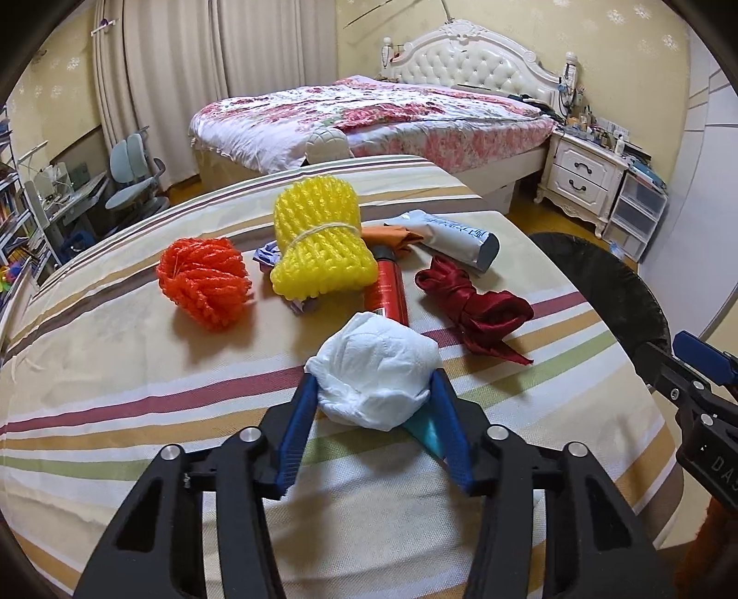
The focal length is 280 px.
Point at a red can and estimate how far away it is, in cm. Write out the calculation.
Position in the image: (383, 298)
Edges: (365, 289), (403, 284)
Size in the image = √((403 - 365)² + (289 - 284)²) = 38 px
Physical size ≈ 2.1 cm
Depth = focal length · physical size / size in the image = 280 · 2.1 / 38 = 15.5 cm
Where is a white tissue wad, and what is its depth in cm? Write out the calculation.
Position in the image: (372, 371)
Edges: (319, 349), (425, 401)
Size in the image = √((425 - 319)² + (401 - 349)²) = 118 px
Physical size ≈ 4.9 cm
Depth = focal length · physical size / size in the image = 280 · 4.9 / 118 = 11.6 cm
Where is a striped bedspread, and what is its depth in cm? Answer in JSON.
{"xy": [406, 527], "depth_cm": 9.0}
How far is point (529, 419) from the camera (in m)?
0.119
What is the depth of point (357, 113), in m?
0.620
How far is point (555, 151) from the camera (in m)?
1.293
